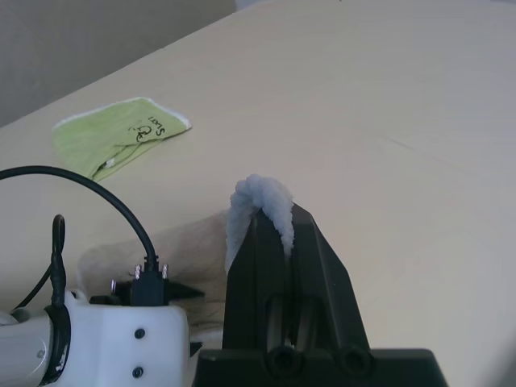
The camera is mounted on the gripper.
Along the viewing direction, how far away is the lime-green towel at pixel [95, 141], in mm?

452 millimeters

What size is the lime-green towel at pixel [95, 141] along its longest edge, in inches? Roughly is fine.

6 inches

